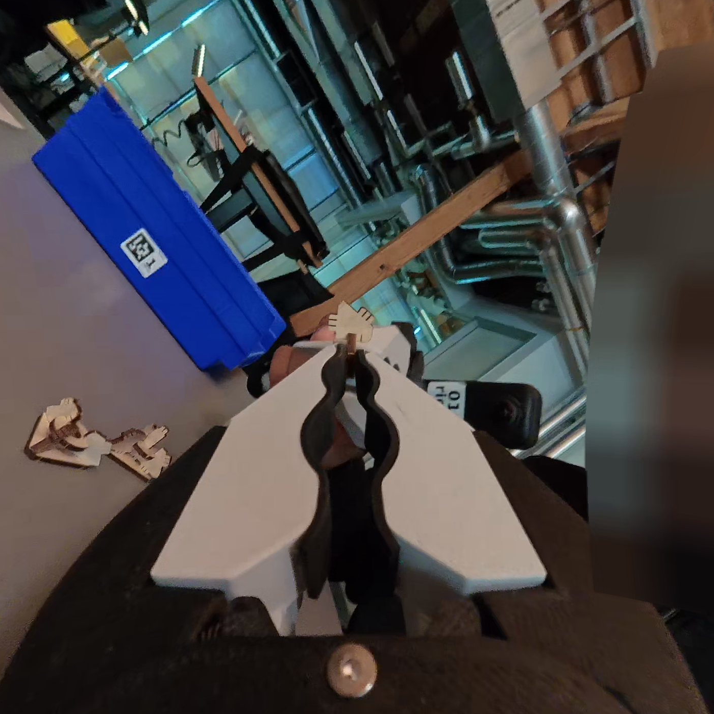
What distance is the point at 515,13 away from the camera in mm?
2346

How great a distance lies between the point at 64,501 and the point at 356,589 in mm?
307

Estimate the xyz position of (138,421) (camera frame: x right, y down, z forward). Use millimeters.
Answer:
(-137, 41, 255)

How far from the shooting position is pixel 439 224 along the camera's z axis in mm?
3078

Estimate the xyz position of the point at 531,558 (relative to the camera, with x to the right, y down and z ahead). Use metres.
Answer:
(0.029, 0.033, 0.065)

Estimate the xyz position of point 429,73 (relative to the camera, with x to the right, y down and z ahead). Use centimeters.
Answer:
(66.6, -255.5, 396.2)

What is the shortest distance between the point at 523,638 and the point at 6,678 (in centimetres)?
7.3

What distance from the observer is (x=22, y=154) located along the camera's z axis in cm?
41.1

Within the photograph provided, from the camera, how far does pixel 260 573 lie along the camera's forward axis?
63 millimetres

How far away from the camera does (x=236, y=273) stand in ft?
1.447

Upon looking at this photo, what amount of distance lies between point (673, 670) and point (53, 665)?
0.081 m

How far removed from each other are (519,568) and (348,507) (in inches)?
14.19

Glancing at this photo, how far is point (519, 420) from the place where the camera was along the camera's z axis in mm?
265

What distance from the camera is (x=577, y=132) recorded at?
111.83 inches

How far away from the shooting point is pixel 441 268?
4.496m

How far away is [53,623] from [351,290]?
299.8 centimetres

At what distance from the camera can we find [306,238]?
1.694 m
